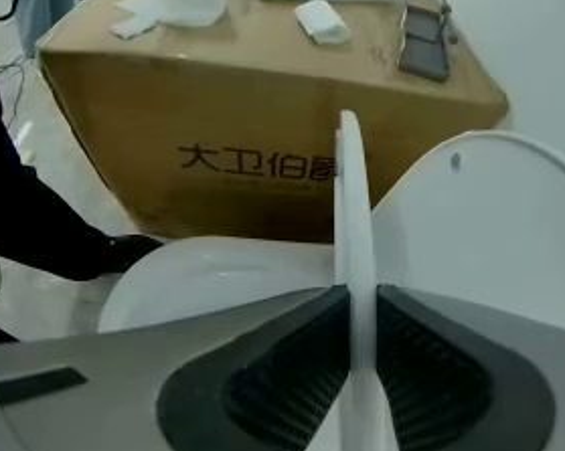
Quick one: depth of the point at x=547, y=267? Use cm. 16.5 cm
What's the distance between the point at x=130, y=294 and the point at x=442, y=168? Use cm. 52.3 cm
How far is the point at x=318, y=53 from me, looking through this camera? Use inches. 17.9 in
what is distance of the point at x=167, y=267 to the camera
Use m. 0.558 m
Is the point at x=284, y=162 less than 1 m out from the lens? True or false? true
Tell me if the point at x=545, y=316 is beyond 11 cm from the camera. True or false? true
